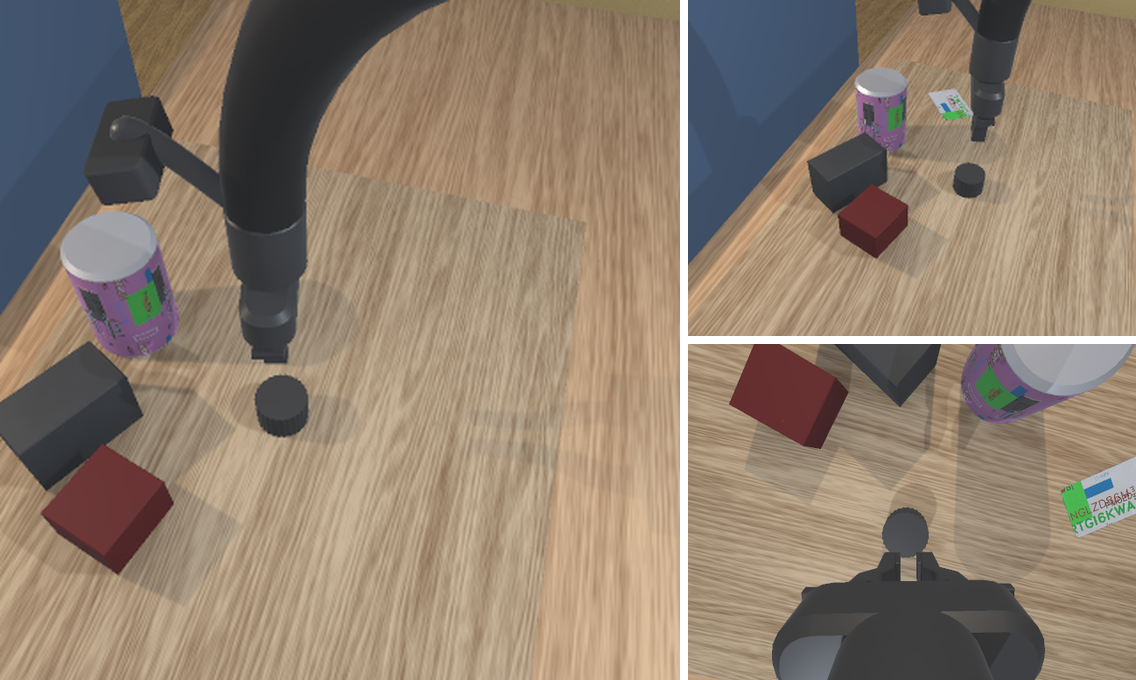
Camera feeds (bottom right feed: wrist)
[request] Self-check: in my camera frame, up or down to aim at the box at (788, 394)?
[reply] up
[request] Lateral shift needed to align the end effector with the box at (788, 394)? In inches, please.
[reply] left 4
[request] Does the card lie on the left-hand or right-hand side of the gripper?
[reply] right
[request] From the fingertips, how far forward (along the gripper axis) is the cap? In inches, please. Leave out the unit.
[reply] 3
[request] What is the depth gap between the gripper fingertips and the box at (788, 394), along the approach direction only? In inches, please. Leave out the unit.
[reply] 2
